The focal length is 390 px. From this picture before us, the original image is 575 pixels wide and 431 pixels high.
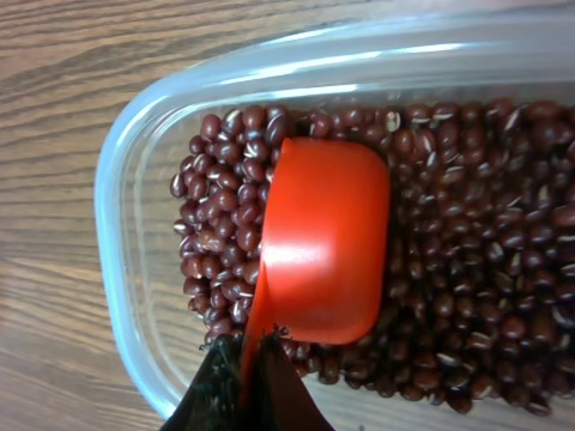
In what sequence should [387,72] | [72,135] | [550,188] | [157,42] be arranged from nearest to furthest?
[550,188] < [387,72] < [157,42] < [72,135]

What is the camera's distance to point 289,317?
0.108 meters

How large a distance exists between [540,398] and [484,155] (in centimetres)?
7.3

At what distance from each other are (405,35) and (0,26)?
0.671 ft

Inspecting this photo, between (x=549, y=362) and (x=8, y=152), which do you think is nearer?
(x=549, y=362)

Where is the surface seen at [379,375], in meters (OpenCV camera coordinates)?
(0.029, 0.051, 0.128)

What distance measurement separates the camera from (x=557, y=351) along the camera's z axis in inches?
4.59

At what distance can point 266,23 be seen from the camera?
156 millimetres

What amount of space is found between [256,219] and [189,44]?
9.3 centimetres

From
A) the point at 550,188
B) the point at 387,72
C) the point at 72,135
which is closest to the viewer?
the point at 550,188

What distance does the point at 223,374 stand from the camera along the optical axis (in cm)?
7.1

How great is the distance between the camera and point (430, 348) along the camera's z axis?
0.125 metres

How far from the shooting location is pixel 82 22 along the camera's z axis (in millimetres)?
179

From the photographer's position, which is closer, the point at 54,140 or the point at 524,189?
the point at 524,189

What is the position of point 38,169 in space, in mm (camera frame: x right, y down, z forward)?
(-141, -26, 208)

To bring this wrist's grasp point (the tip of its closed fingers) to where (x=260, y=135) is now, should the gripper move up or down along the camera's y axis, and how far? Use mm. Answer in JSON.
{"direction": "up", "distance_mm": 60}

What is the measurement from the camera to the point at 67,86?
190 mm

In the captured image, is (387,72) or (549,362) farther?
(387,72)

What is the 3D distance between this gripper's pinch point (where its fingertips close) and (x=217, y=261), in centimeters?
4.7

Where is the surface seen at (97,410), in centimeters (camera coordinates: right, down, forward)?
(-12.2, 12.5, 24.0)

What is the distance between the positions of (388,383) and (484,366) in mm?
29

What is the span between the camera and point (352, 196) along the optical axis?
4.22 inches

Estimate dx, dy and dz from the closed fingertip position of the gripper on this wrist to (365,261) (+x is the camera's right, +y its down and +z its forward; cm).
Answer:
(2.9, -2.2, 1.2)

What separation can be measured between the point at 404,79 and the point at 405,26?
0.019 meters

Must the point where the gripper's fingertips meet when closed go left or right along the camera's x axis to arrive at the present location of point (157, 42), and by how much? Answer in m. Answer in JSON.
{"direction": "left", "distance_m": 0.051}

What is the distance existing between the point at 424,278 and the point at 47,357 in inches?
9.61

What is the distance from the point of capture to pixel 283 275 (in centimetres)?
10.4
